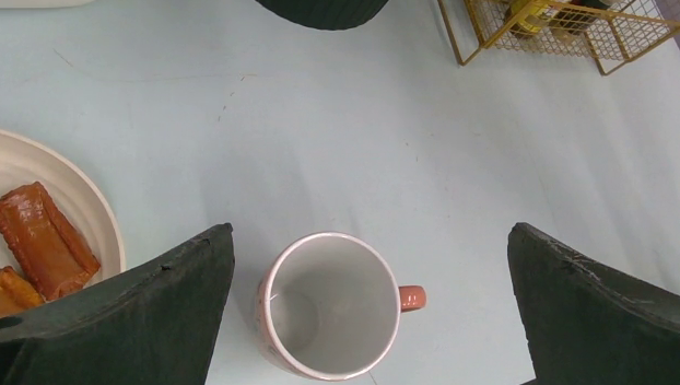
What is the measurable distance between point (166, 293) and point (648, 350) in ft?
0.302

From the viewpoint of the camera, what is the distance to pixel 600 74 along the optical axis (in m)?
0.614

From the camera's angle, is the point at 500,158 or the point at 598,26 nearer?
the point at 500,158

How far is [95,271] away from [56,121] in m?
0.116

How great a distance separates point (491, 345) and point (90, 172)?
1.141 feet

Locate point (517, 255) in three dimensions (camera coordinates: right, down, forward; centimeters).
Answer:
(5.3, 1.9, 13.7)

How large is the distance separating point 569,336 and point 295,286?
0.252 meters

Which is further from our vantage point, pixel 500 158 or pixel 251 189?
pixel 500 158

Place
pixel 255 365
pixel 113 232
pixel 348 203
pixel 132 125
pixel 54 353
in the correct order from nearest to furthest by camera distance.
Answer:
pixel 54 353 → pixel 113 232 → pixel 255 365 → pixel 132 125 → pixel 348 203

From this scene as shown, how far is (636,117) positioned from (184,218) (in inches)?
23.31

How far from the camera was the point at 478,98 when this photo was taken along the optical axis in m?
0.507

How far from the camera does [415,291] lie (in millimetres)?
311

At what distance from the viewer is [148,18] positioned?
0.396 m

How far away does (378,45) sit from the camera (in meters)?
0.481

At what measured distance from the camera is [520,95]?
535 mm

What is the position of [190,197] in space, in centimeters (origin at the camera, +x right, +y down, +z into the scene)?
(-11.0, 0.3, 35.8)

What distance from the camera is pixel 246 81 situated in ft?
1.341

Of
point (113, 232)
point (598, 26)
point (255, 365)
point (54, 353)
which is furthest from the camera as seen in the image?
point (598, 26)

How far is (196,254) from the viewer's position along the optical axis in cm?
12.1

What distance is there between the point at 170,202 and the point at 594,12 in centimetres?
46.5

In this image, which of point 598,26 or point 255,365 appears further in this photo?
point 598,26

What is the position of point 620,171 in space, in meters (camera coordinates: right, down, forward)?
(0.348, -0.026, 0.556)

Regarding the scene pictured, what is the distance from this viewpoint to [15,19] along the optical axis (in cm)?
35.7
